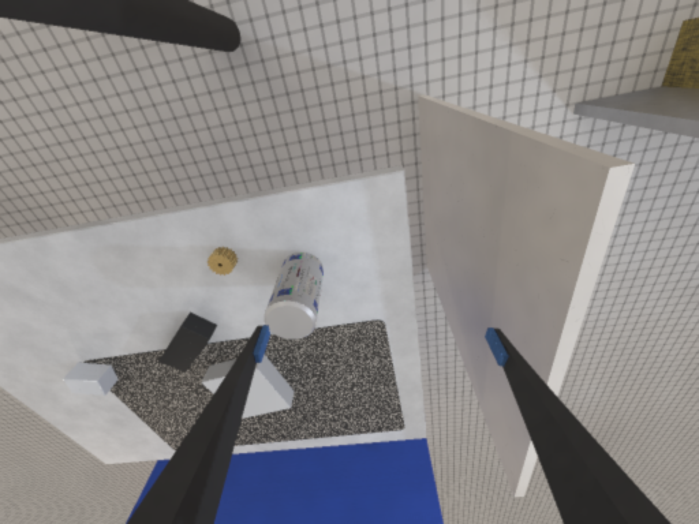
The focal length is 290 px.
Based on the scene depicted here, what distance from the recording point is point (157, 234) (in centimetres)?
43.9

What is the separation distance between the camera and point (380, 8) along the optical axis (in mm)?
884

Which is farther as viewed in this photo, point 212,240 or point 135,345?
point 135,345

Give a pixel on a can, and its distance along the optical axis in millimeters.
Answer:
[295, 296], 362 millimeters

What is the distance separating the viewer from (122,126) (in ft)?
3.509

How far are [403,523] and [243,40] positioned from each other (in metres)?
1.478

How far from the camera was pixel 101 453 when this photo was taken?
817 millimetres

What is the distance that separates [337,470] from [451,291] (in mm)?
660

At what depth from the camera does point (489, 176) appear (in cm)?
51.1

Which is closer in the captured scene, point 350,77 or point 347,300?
point 347,300

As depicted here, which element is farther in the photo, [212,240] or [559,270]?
[212,240]

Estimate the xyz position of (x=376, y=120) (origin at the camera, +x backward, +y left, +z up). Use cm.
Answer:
(-105.1, -9.5, 50.5)

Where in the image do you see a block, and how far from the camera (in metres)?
(90, 378), 0.573 metres

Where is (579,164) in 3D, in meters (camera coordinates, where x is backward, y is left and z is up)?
(-0.290, -0.227, 0.096)

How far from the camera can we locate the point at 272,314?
0.360 metres

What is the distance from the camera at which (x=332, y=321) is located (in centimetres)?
53.3

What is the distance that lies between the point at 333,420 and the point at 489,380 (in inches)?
14.98

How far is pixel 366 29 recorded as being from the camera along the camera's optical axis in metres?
0.911

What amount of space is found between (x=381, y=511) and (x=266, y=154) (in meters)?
1.203

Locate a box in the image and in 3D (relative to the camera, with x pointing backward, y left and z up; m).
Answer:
[187, 343], at (-0.514, 0.283, -0.142)

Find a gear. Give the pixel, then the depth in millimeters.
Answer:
[223,261], 437 millimeters
